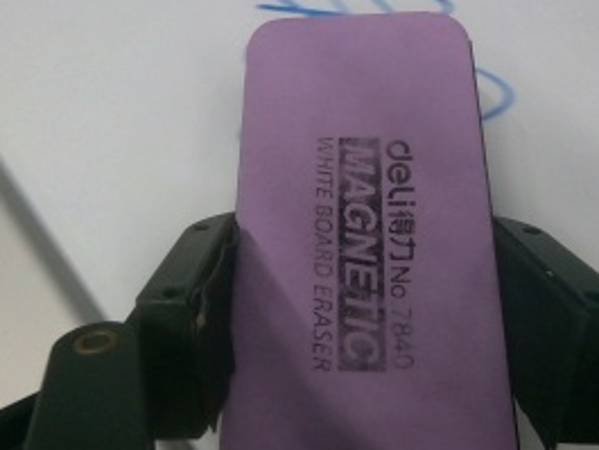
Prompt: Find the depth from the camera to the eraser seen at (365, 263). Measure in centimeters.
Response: 8.7 cm

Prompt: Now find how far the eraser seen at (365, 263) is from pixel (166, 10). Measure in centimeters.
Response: 11.5 cm

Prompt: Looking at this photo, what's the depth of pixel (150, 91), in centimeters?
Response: 14.6 cm

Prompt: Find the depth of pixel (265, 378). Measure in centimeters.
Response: 8.3 cm

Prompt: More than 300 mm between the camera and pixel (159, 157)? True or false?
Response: false

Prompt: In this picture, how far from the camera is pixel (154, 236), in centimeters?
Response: 13.0 cm

